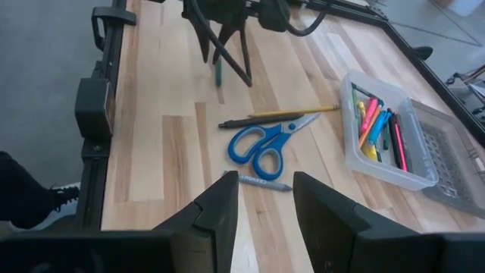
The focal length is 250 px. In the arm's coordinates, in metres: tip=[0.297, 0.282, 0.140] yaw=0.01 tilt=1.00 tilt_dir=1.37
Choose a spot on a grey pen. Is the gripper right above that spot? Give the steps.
Grey pen: pixel (246, 179)
Spot straight below the gripper: (199, 248)
Gap right in the image ≈ 0.048 m
Gap up in the image ≈ 0.080 m
Image right, in the arm's axes = (cos(yaw), sin(yaw)) = (cos(0.01), sin(0.01)) = (1.000, 0.010)
Image up, in the arm's axes = (-sin(yaw), cos(yaw)) = (-0.010, 1.000)
Move = gap right * image right + gap up * image up = 0.048 * (1.000, 0.010) + 0.080 * (-0.010, 1.000) = (0.047, 0.080) m
Target = tip + move = (0.297, 0.282) + (0.047, 0.080) = (0.344, 0.362) m
Distance to move = sqrt(0.047^2 + 0.080^2) = 0.093 m
Lined up (within 0.02 m)? 0.093 >= 0.02, so no
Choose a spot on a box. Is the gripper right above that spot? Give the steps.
Box: pixel (420, 178)
Spot straight below the gripper: (199, 248)
Gap right in the image ≈ 0.291 m
Gap up in the image ≈ 0.103 m
Image right, in the arm's axes = (cos(yaw), sin(yaw)) = (cos(0.01), sin(0.01)) = (1.000, 0.010)
Image up, in the arm's axes = (-sin(yaw), cos(yaw)) = (-0.010, 1.000)
Move = gap right * image right + gap up * image up = 0.291 * (1.000, 0.010) + 0.103 * (-0.010, 1.000) = (0.290, 0.106) m
Target = tip + move = (0.297, 0.282) + (0.290, 0.106) = (0.587, 0.388) m
Distance to move = sqrt(0.290^2 + 0.106^2) = 0.309 m
Lined up (within 0.02 m)? 0.309 >= 0.02, so no
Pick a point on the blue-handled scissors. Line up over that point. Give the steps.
Blue-handled scissors: pixel (276, 133)
Spot straight below the gripper: (199, 248)
Gap right in the image ≈ 0.091 m
Gap up in the image ≈ 0.154 m
Image right, in the arm's axes = (cos(yaw), sin(yaw)) = (cos(0.01), sin(0.01)) = (1.000, 0.010)
Image up, in the arm's axes = (-sin(yaw), cos(yaw)) = (-0.010, 1.000)
Move = gap right * image right + gap up * image up = 0.091 * (1.000, 0.010) + 0.154 * (-0.010, 1.000) = (0.089, 0.155) m
Target = tip + move = (0.297, 0.282) + (0.089, 0.155) = (0.386, 0.437) m
Distance to move = sqrt(0.089^2 + 0.155^2) = 0.179 m
Lined up to begin with (within 0.02 m)? 0.179 >= 0.02, so no
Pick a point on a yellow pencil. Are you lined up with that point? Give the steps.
Yellow pencil: pixel (326, 108)
Spot straight below the gripper: (199, 248)
Gap right in the image ≈ 0.195 m
Gap up in the image ≈ 0.239 m
Image right, in the arm's axes = (cos(yaw), sin(yaw)) = (cos(0.01), sin(0.01)) = (1.000, 0.010)
Image up, in the arm's axes = (-sin(yaw), cos(yaw)) = (-0.010, 1.000)
Move = gap right * image right + gap up * image up = 0.195 * (1.000, 0.010) + 0.239 * (-0.010, 1.000) = (0.193, 0.241) m
Target = tip + move = (0.297, 0.282) + (0.193, 0.241) = (0.490, 0.523) m
Distance to move = sqrt(0.193^2 + 0.241^2) = 0.309 m
Lined up (within 0.02 m)? 0.309 >= 0.02, so no
